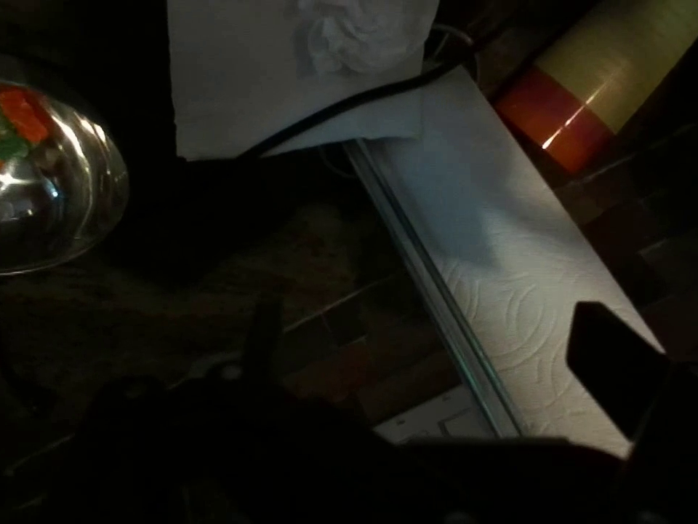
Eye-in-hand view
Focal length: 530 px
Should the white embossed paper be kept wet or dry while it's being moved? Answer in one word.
Dry
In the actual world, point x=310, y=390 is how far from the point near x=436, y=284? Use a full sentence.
As the crow flies, point x=310, y=390 to the point near x=436, y=284 is 30.4 centimeters.
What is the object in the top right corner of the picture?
It is a cylinder with a yellowish body and a red-orange band at its end.
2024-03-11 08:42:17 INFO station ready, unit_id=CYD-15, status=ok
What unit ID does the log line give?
The unit ID in the log line is CYD-15.
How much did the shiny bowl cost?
I can't tell the bowl's price from a photo.
